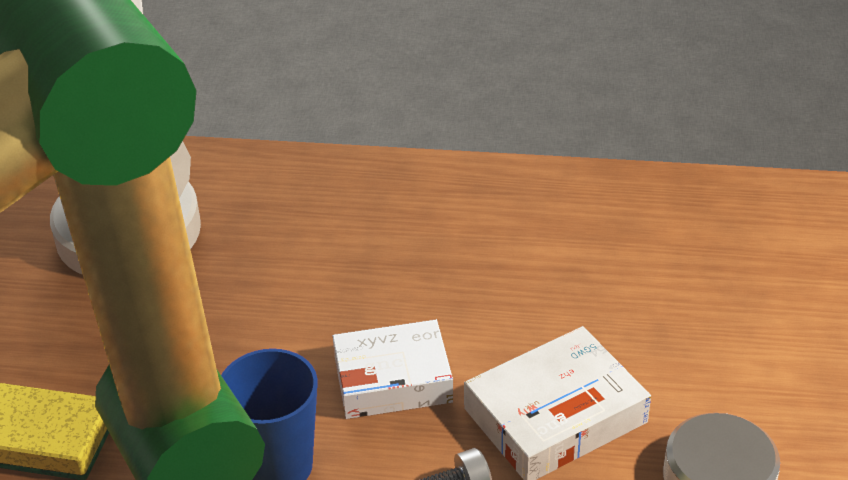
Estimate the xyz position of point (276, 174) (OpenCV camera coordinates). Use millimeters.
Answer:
(-147, -65, 1344)

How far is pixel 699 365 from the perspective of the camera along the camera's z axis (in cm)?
113.9

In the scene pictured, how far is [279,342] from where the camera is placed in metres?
1.171

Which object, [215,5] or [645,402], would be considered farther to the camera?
[215,5]

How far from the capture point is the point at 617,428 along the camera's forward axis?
1073 mm

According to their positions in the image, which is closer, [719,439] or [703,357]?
[719,439]

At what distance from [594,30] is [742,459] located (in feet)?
6.539

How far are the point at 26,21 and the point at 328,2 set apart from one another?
239.3 centimetres

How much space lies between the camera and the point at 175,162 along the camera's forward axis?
1.194 meters

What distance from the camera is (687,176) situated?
52.20 inches

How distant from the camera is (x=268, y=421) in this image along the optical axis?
3.214 feet

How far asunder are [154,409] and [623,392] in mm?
410

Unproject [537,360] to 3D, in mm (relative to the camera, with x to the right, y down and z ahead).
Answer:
(92, 98, 1102)

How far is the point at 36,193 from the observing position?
1.331 metres

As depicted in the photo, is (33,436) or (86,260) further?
(33,436)

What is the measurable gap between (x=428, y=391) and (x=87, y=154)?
0.495 metres

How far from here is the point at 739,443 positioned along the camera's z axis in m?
1.030

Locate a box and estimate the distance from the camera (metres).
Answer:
(556, 403), 1.067 metres
